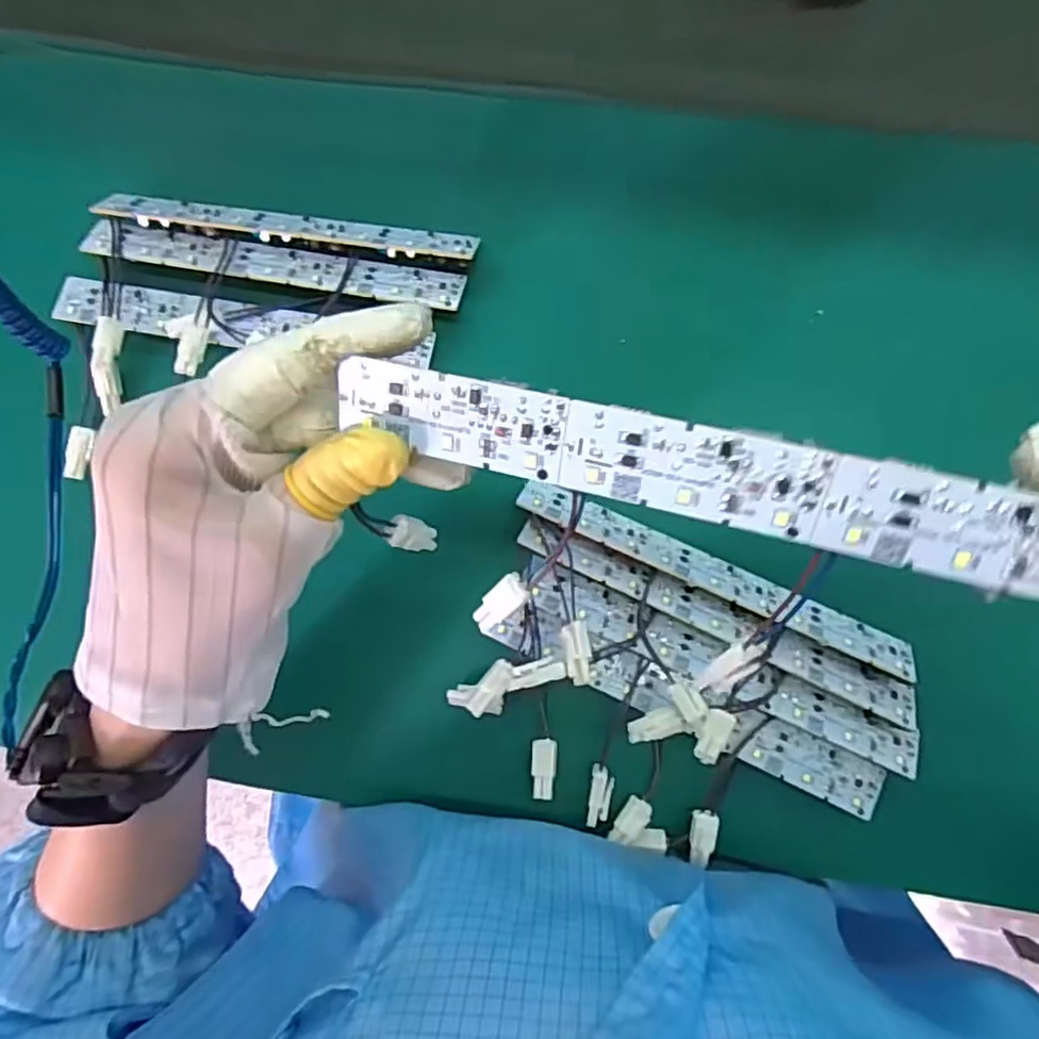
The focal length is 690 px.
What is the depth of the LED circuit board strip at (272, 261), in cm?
35.3
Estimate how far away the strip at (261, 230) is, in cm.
35.0
